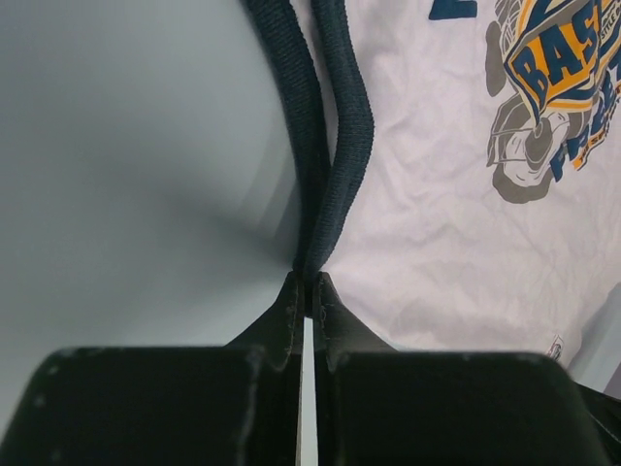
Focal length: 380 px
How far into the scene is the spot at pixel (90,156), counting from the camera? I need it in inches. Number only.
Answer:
4.0
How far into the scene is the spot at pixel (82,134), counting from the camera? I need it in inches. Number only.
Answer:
3.9
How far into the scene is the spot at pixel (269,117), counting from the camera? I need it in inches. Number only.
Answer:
5.0
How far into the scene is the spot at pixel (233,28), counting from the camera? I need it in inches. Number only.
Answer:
4.3
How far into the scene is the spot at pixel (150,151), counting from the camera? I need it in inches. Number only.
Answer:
4.3
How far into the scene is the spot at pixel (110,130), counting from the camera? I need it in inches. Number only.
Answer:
4.0
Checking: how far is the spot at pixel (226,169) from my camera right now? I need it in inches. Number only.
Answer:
4.9
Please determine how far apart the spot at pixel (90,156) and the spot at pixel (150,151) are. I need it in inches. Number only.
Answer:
0.6
